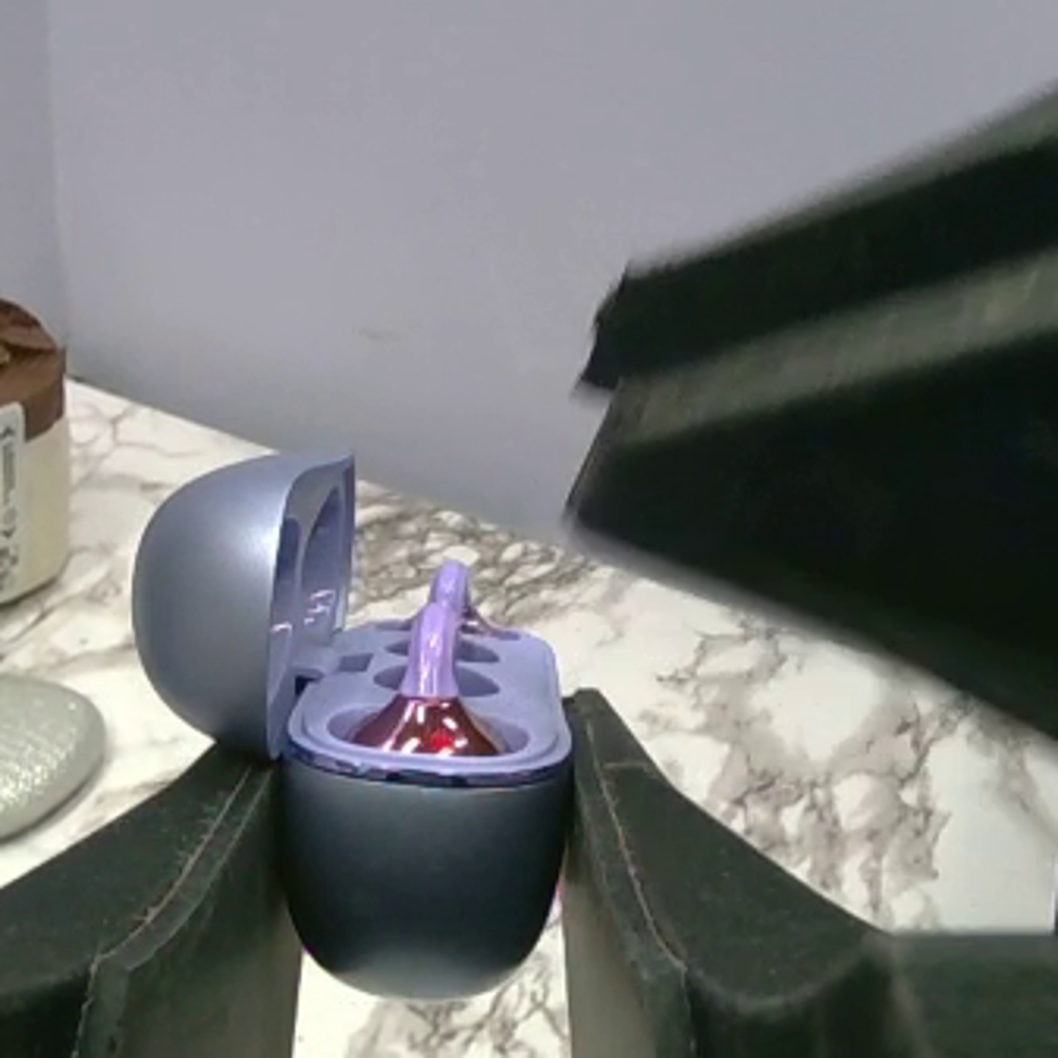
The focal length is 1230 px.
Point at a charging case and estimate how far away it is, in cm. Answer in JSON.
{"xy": [422, 864], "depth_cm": 10.6}
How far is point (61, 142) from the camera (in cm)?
82.8
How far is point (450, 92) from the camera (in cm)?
69.1
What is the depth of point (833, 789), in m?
0.569
